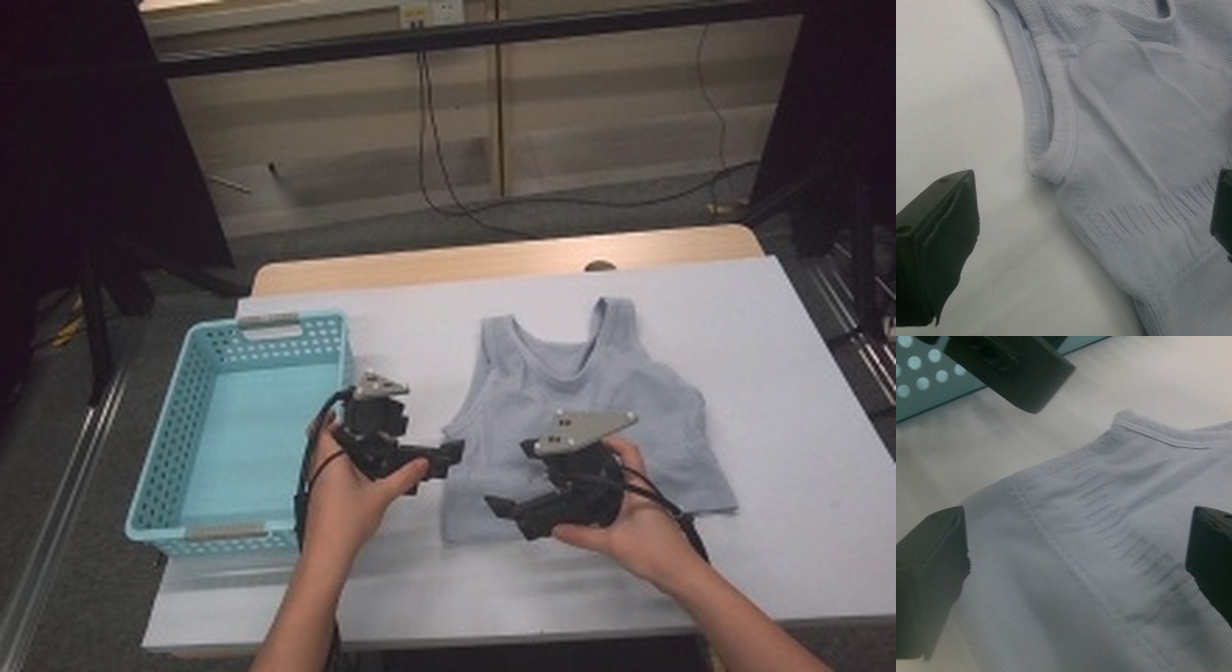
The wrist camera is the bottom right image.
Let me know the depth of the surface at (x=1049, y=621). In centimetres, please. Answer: around 13.2 centimetres
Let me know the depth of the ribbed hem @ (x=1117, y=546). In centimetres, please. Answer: around 14.5 centimetres
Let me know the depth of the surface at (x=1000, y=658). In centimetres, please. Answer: around 12.4 centimetres
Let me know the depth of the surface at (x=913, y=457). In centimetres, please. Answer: around 20.3 centimetres
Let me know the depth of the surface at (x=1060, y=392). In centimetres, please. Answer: around 24.3 centimetres
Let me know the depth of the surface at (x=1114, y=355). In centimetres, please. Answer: around 27.7 centimetres
